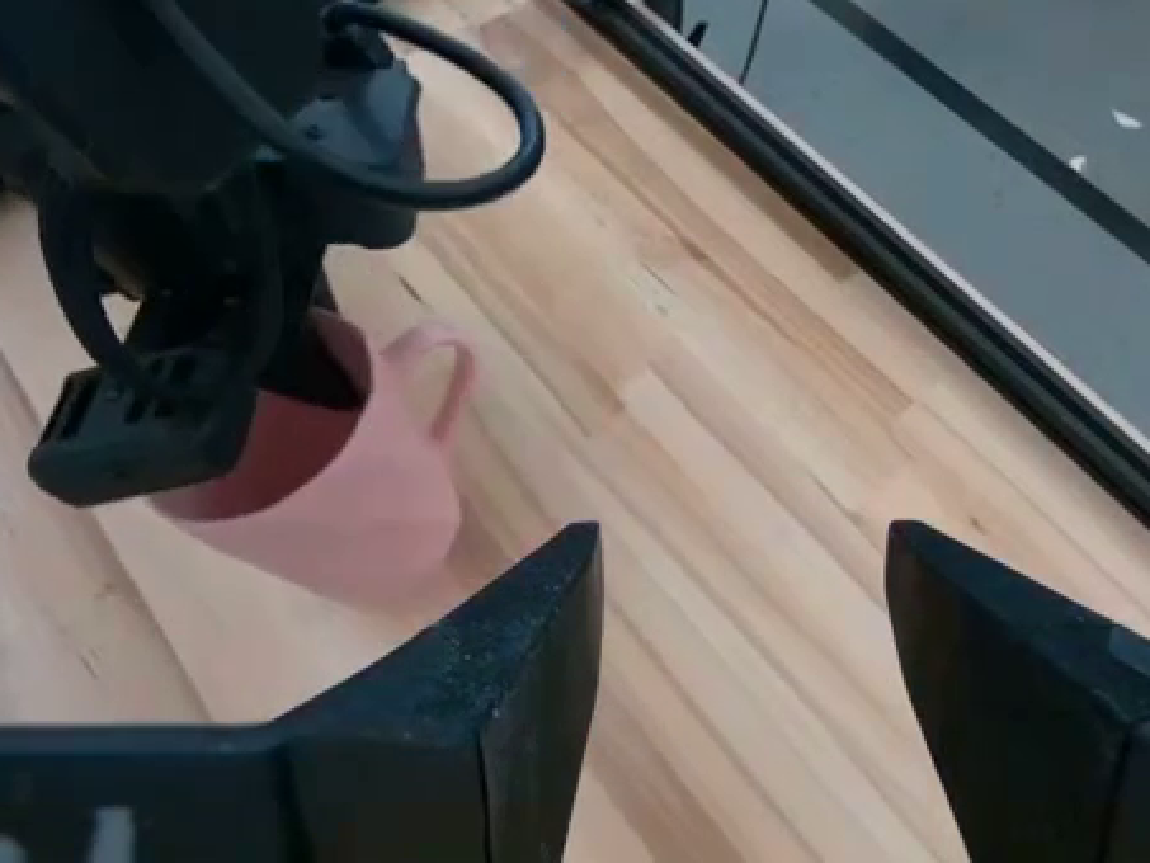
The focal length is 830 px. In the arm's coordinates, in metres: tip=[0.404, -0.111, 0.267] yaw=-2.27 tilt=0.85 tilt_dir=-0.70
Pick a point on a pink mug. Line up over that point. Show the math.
Pink mug: at (341, 488)
Where the gripper would land: (701, 758)
Gap right in the picture ~ -0.121 m
Gap up in the picture ~ 0.069 m
Picture right, in the arm's axes = (cos(yaw), sin(yaw)) = (cos(-2.27), sin(-2.27)) = (-0.644, -0.765)
Picture up, in the arm's axes = (-sin(yaw), cos(yaw)) = (0.765, -0.644)
Move = gap right * picture right + gap up * picture up = -0.121 * (-0.644, -0.765) + 0.069 * (0.765, -0.644) = (0.131, 0.048) m
Target = tip + move = (0.404, -0.111) + (0.131, 0.048) = (0.535, -0.063) m
Length of the move = sqrt(0.131**2 + 0.048**2) = 0.140 m
Already lined up (within 0.02 m)? 0.140 >= 0.02, so no
